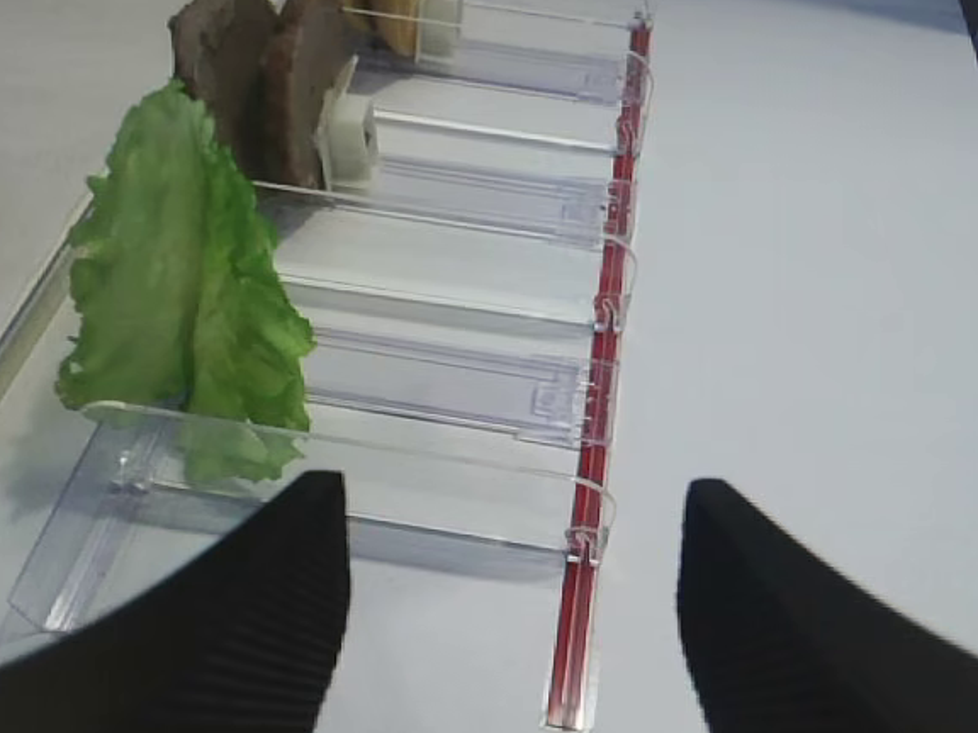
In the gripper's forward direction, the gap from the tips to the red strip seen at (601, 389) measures 20.2 cm.
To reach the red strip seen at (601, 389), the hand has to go right.
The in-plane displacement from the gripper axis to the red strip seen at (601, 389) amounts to 3.3 cm right and 7.2 cm down.
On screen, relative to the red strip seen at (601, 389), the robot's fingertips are lower.
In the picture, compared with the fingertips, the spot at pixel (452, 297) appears higher.
